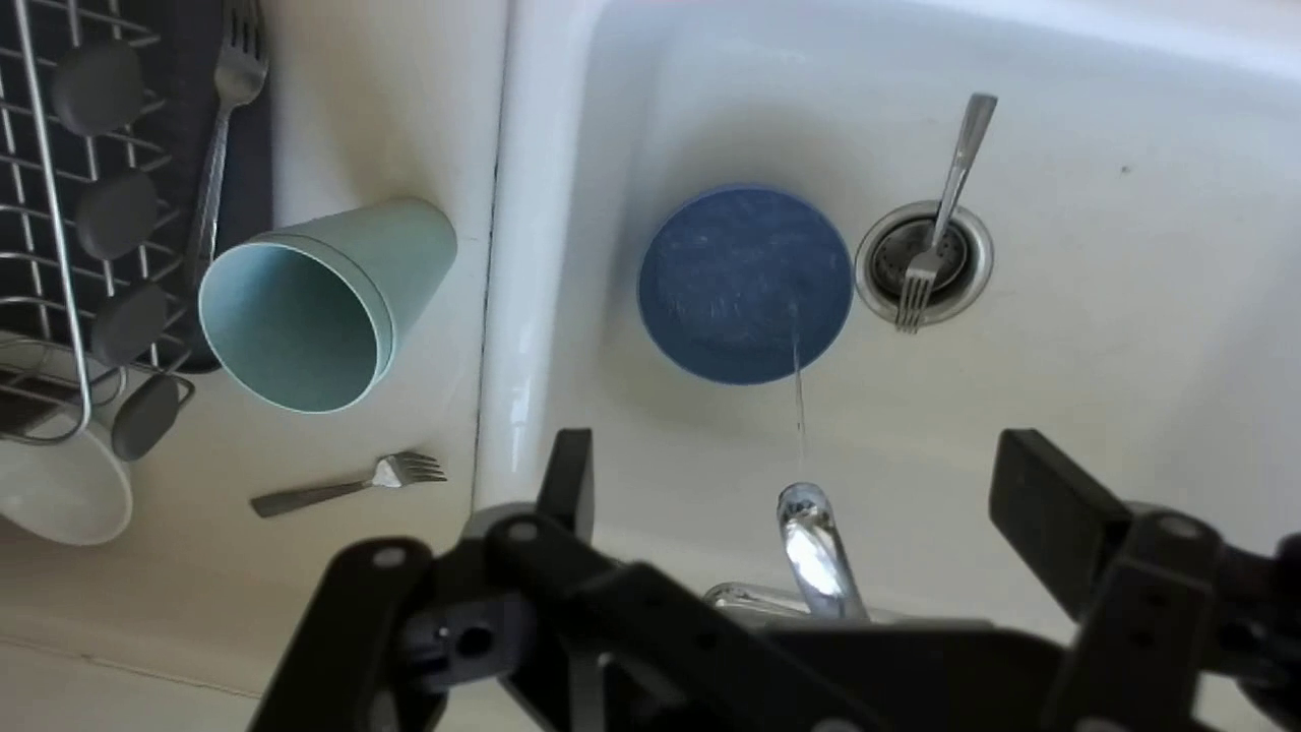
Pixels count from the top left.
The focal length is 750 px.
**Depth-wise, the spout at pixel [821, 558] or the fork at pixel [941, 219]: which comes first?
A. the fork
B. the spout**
B

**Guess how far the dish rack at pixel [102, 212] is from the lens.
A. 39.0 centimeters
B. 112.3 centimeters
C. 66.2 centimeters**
A

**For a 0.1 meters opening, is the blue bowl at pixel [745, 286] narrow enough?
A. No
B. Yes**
A

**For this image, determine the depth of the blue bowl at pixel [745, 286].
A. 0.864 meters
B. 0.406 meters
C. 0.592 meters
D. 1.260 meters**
C

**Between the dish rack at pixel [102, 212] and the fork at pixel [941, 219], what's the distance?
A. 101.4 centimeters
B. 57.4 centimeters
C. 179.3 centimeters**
B

